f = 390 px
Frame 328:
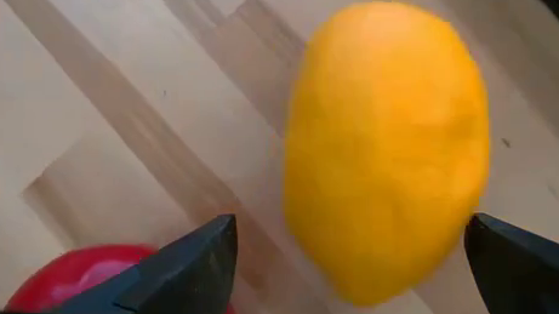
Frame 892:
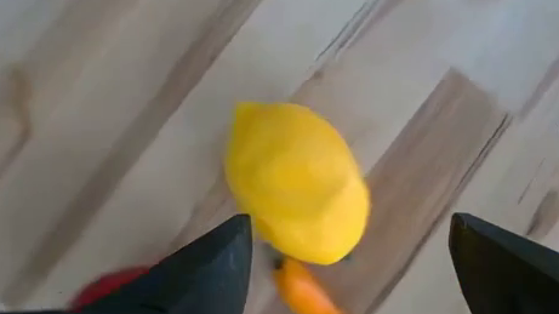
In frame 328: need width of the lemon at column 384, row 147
55 millimetres
